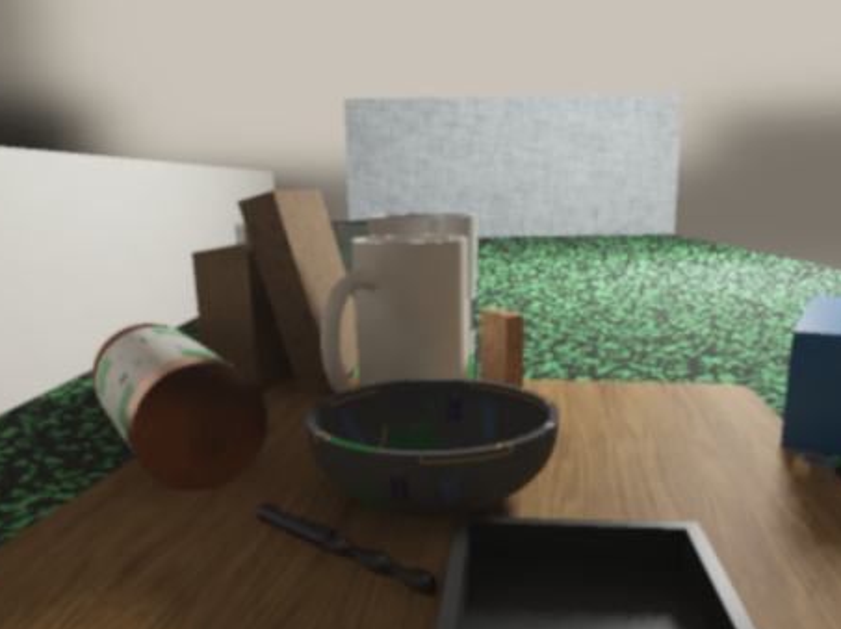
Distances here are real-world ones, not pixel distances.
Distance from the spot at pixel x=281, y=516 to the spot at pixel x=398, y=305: 0.140 m
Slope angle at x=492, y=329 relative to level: 90 degrees
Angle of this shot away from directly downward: 80 degrees
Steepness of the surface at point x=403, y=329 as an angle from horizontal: 90 degrees
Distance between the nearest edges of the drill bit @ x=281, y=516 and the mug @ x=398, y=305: 0.087 m
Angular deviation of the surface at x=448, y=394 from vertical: 6 degrees
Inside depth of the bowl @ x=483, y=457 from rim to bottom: 0.036 m
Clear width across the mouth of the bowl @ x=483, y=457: 0.106 m
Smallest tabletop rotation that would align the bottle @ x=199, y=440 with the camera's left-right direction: 59 degrees
